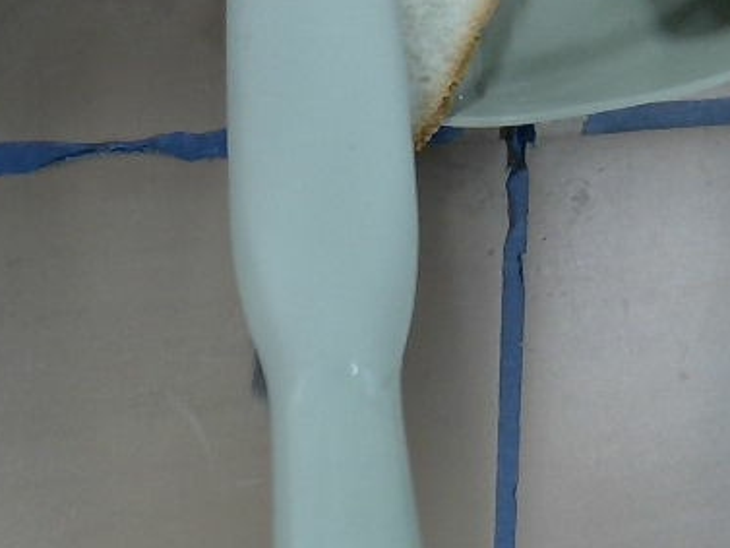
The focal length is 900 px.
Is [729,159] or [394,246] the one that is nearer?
[394,246]

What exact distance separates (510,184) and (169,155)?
0.13 m

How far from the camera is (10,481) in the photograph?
295 mm

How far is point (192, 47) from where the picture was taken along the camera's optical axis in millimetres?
291

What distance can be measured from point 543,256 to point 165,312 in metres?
0.15

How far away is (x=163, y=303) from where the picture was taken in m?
0.30

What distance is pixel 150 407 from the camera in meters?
0.31

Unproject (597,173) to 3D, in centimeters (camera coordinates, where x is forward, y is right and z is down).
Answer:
(35.7, 8.8, -3.8)

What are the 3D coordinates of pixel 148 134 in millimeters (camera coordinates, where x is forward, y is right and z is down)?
(291, -70, -45)

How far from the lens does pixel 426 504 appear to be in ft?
1.18

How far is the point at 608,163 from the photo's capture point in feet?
1.17

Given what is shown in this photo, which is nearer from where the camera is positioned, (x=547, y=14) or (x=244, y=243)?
(x=244, y=243)

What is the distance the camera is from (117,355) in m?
0.30

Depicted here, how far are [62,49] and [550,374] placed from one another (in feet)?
0.72

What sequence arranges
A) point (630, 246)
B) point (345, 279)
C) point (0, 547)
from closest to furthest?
1. point (345, 279)
2. point (0, 547)
3. point (630, 246)

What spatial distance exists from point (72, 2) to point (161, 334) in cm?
10.9

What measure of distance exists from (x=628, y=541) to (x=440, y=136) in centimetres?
20.2

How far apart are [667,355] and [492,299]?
0.291 feet

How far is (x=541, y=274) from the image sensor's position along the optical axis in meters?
0.36

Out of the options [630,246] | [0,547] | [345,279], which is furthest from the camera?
[630,246]

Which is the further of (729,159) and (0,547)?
(729,159)

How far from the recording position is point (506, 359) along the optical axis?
358mm

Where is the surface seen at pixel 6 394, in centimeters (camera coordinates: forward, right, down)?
(28.9, -11.9, 4.0)
